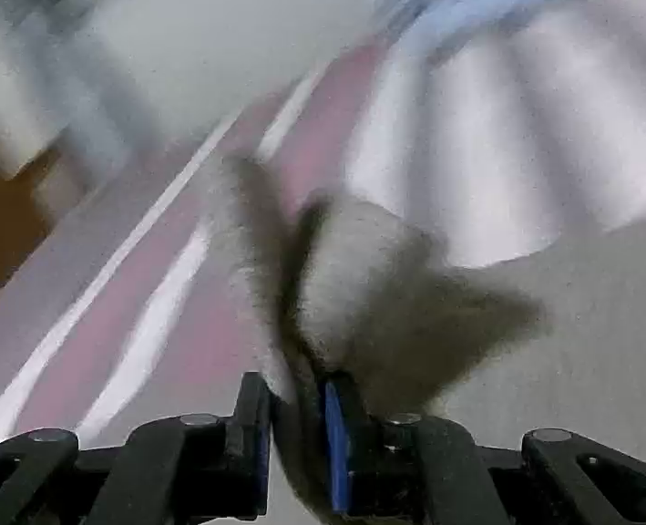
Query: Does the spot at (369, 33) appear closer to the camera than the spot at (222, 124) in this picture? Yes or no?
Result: no
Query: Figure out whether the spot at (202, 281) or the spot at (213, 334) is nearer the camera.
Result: The spot at (213, 334) is closest.
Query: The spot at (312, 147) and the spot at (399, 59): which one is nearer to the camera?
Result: The spot at (312, 147) sits closer.
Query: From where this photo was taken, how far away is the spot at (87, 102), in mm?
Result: It's about 1695mm away.
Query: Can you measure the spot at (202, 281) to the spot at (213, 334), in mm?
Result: It comes to 110mm.
